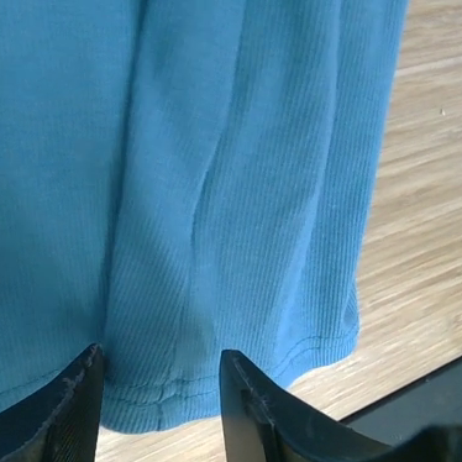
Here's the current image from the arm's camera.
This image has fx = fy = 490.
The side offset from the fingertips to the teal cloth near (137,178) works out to 7 millimetres to the left.
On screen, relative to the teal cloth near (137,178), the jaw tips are lower.
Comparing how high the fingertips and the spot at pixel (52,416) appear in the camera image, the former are higher.
